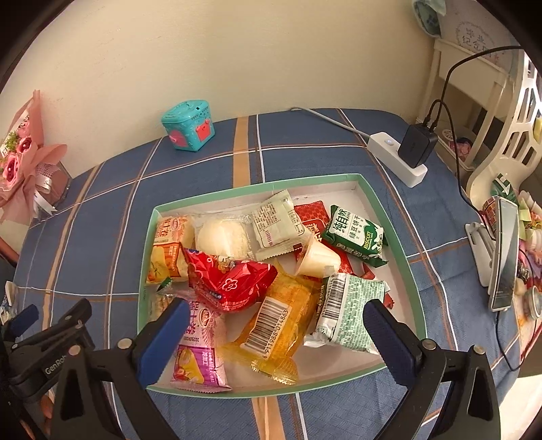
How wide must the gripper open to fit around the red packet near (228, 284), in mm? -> Approximately 45 millimeters
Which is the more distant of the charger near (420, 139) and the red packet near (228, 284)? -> The charger
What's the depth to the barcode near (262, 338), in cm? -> Approximately 14.7 centimeters
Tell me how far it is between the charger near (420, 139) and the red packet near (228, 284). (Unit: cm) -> Approximately 31.1 centimeters
